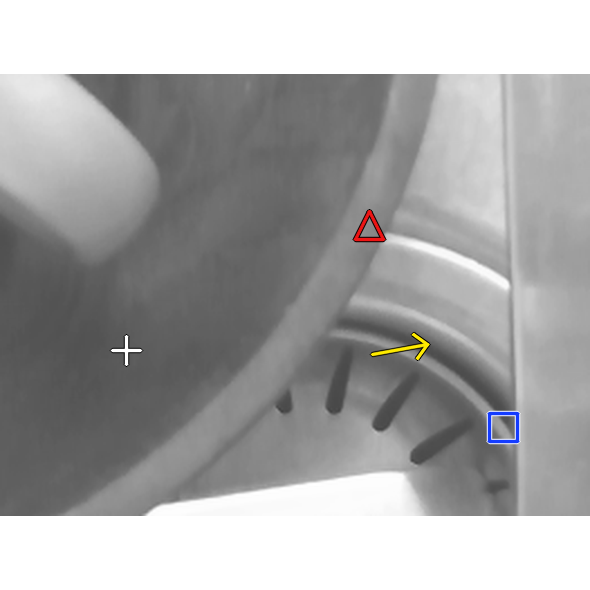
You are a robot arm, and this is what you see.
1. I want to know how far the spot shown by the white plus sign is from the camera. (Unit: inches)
7.5
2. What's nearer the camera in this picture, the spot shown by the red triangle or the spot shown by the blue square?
spot shown by the red triangle
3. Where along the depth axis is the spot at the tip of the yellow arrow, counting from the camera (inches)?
8.9
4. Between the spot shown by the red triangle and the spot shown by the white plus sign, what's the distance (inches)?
1.7
